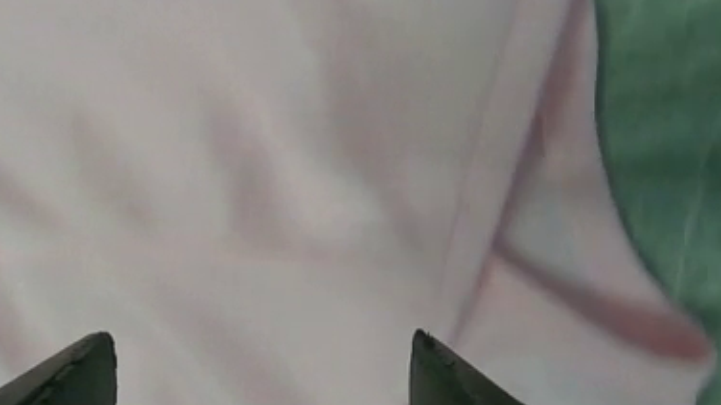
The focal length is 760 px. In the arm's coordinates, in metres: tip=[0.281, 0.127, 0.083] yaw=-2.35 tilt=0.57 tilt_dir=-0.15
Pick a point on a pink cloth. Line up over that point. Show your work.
Pink cloth: at (213, 83)
Where the gripper would land: (357, 233)
Gap right in the picture ≈ -0.041 m
Gap up in the picture ≈ 0.038 m
Picture right, in the arm's axes = (cos(yaw), sin(yaw)) = (cos(-2.35), sin(-2.35)) = (-0.703, -0.711)
Picture up, in the arm's axes = (-sin(yaw), cos(yaw)) = (0.711, -0.703)
Move = gap right * picture right + gap up * picture up = -0.041 * (-0.703, -0.711) + 0.038 * (0.711, -0.703) = (0.056, 0.002) m
New position = tip + move = (0.281, 0.127) + (0.056, 0.002) = (0.337, 0.129) m
Length of the move = sqrt(0.056^2 + 0.002^2) = 0.056 m
Lined up before the move (within 0.02 m)? 0.056 >= 0.02, so no
